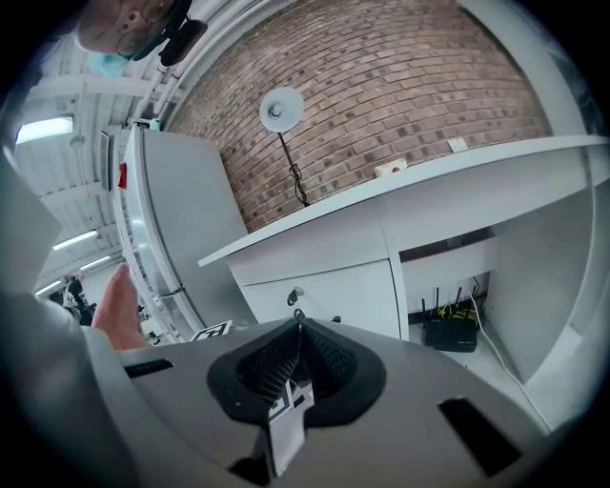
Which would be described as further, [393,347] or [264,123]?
[264,123]

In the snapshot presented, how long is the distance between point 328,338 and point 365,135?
29.90 inches

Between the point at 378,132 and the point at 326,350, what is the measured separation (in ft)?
2.56

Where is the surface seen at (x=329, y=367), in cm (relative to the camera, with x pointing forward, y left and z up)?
(7.2, -1.5, -7.3)

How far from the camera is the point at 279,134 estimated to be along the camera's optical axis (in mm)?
467

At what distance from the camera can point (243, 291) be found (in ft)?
1.00

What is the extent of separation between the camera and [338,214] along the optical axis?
0.17m

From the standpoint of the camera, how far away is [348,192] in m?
0.11

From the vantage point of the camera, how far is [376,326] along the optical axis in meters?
0.20

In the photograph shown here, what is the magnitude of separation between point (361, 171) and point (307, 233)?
22.31 inches

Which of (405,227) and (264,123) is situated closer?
(405,227)

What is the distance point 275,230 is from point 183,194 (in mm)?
693

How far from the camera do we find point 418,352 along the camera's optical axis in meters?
0.05

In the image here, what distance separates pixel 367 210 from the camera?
157mm

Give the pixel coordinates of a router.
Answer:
(449, 334)

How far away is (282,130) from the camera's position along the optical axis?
1.297 ft

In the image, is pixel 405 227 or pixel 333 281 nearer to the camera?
pixel 405 227

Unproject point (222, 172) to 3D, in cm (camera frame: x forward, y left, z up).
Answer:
(77.7, 50.8, 46.0)
